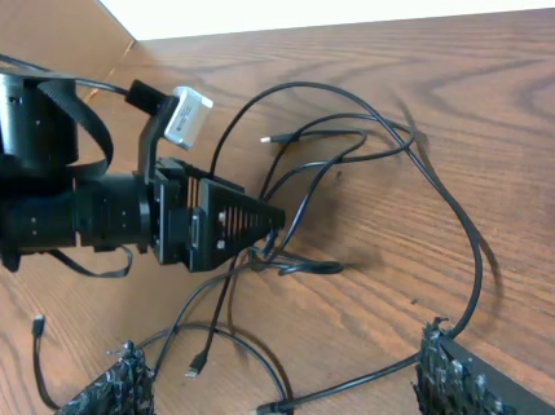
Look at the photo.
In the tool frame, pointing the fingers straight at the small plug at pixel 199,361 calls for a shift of 69 mm to the left and 205 mm down.
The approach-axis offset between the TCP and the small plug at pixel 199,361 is 234 mm.
